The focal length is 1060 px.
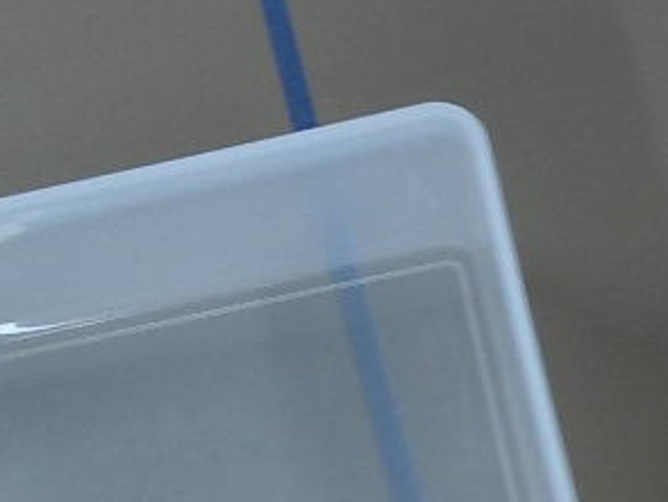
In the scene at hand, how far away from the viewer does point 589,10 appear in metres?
0.409

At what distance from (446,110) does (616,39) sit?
13.6 centimetres

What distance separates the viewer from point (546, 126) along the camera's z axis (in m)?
0.398

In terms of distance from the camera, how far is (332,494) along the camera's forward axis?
1.219ft

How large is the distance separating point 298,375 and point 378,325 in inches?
1.35

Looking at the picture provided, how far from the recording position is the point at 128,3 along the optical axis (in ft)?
1.467

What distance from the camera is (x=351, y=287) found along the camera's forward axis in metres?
0.393

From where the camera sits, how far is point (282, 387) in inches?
15.21

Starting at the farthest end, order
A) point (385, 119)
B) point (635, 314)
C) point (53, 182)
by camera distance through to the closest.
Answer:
point (53, 182) → point (635, 314) → point (385, 119)

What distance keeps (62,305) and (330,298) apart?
0.097 metres

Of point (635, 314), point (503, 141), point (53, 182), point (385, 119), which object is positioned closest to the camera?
point (385, 119)

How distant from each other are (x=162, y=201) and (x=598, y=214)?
161 mm

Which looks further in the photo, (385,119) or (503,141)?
(503,141)

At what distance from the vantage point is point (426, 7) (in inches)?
16.61

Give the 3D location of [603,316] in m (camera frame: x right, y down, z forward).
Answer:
(0.097, 0.023, 0.373)

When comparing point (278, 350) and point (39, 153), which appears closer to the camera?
point (278, 350)

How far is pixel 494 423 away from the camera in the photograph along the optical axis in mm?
368

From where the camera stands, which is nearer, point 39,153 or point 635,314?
point 635,314

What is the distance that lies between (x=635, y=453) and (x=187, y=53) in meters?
0.234

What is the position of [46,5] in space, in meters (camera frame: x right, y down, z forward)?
(-0.117, -0.100, 0.454)

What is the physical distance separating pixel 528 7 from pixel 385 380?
6.14 inches

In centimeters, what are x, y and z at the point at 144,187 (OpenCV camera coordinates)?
(-5.4, -1.8, 31.2)

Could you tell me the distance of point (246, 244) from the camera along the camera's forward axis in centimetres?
36.4
